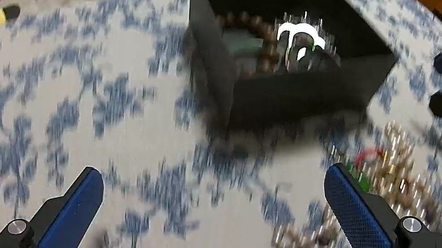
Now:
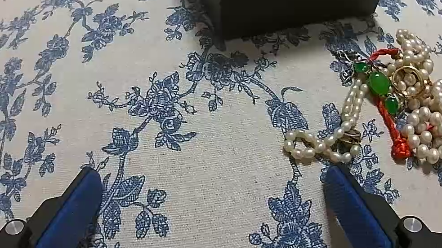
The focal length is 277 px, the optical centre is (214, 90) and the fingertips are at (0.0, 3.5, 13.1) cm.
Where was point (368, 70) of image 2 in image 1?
[353, 169]
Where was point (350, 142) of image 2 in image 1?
[328, 240]
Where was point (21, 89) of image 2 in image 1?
[33, 153]
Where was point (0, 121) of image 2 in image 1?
[12, 183]
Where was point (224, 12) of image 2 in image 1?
[232, 113]
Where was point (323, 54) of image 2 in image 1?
[315, 151]
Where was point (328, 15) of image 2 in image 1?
[325, 109]
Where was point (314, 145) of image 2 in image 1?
[298, 240]
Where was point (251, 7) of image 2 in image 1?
[257, 110]
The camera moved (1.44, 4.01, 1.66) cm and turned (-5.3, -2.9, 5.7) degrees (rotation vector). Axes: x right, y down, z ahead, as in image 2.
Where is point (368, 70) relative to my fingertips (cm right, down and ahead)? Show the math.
Same point in image 1: (353, 169)
Lens distortion: too large to triangulate
Estimated depth ≈ 14.4 cm
Right of the camera ≈ 9.0 cm
Down from the camera ≈ -1.2 cm
From the fingertips = (right, down, depth) − fingertips = (9.0, -1.2, 14.4) − (0.0, 3.5, 13.1) = (9.0, -4.7, 1.3) cm
Would the fingertips close on that exact spot? no
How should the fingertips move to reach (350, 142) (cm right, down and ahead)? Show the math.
Same point in image 1: (328, 240)
Lens distortion: too large to triangulate
Estimated depth ≈ 11.8 cm
Right of the camera ≈ 6.4 cm
Down from the camera ≈ 2.5 cm
From the fingertips = (right, down, depth) − fingertips = (6.4, 2.5, 11.8) − (0.0, 3.5, 13.1) = (6.4, -1.0, -1.3) cm
Would the fingertips close on that exact spot? no
